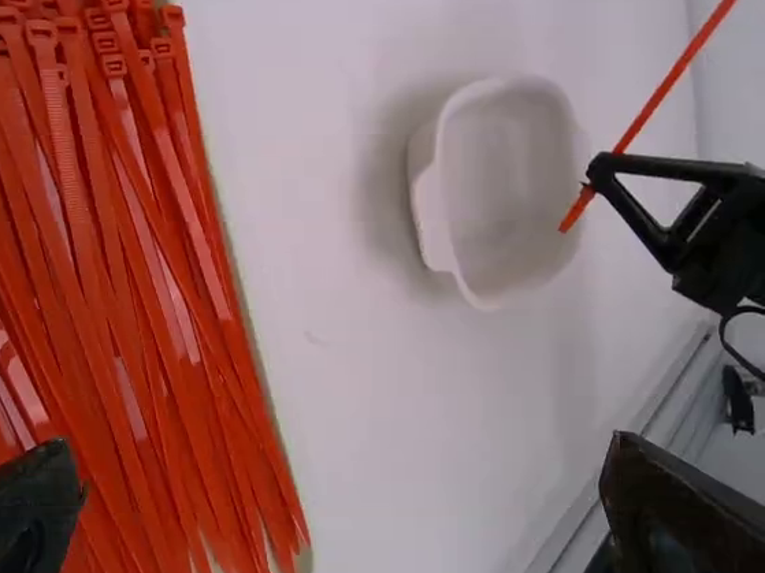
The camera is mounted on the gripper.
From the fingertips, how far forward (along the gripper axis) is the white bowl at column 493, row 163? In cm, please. About 33.7 centimetres, forward only.
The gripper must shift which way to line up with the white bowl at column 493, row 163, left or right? My answer: right.
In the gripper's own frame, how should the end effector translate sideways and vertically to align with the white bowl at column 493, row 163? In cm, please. Shift 11.9 centimetres to the right and 3.5 centimetres down.
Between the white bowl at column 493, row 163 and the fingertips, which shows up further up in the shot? The white bowl at column 493, row 163 is further up in the shot.
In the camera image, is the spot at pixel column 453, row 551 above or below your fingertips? In the camera image, the spot at pixel column 453, row 551 is below the fingertips.
